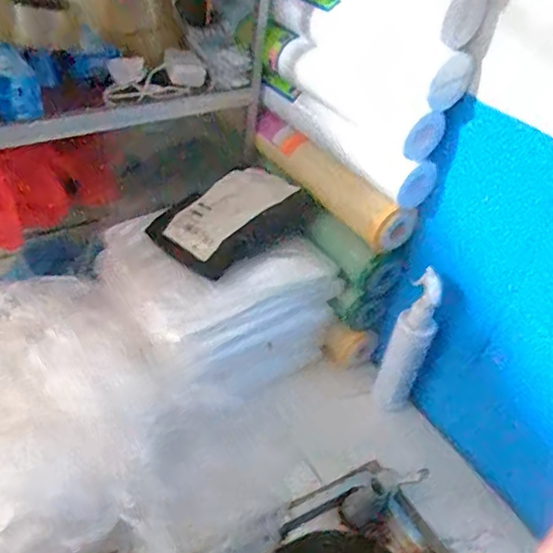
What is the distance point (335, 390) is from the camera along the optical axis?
0.877m

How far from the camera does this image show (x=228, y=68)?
2.775ft

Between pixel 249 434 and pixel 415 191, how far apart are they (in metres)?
0.363

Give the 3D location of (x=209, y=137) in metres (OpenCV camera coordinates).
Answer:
(-0.102, -0.210, 0.876)

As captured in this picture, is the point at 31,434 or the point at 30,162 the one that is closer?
the point at 31,434

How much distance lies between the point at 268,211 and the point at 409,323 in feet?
0.772

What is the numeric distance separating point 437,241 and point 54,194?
0.526 metres

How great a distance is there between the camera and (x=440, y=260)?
29.87 inches

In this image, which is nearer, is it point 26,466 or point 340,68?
point 26,466

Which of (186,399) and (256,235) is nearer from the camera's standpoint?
(186,399)

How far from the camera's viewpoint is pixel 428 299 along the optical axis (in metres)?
0.722

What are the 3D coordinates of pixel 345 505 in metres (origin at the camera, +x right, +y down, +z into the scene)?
(0.086, 0.286, 0.726)

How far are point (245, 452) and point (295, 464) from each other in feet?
0.311

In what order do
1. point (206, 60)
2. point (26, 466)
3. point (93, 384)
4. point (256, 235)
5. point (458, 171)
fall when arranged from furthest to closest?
point (206, 60)
point (256, 235)
point (458, 171)
point (93, 384)
point (26, 466)

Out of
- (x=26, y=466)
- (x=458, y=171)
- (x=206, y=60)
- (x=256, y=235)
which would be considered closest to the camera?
(x=26, y=466)

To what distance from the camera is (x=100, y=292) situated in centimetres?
73.5

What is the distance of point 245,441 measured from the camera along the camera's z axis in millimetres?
711

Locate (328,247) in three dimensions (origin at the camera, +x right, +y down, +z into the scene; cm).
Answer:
(7.0, -3.9, 79.1)

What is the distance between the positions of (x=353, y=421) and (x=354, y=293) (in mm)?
198

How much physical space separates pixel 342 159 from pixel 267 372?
0.327m

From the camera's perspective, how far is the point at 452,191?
71.2cm

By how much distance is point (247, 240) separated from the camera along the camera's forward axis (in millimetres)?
760

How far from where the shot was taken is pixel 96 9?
0.795 meters
